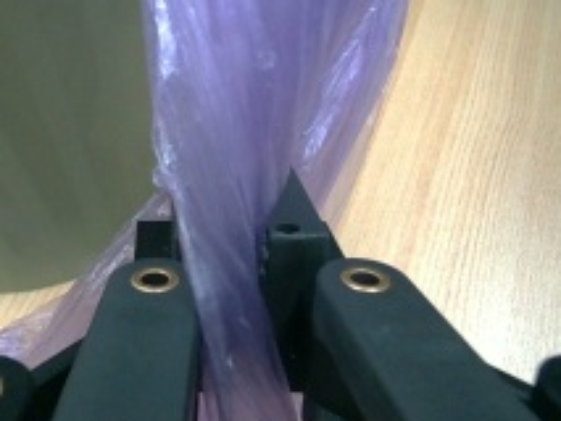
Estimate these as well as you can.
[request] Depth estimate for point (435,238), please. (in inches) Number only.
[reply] 9.1
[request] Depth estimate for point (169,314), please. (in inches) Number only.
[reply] 2.7
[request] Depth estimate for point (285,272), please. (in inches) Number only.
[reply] 3.3
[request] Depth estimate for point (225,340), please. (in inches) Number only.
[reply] 3.3
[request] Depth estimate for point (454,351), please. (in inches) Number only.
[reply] 2.6
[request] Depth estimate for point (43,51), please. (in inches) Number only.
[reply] 5.2
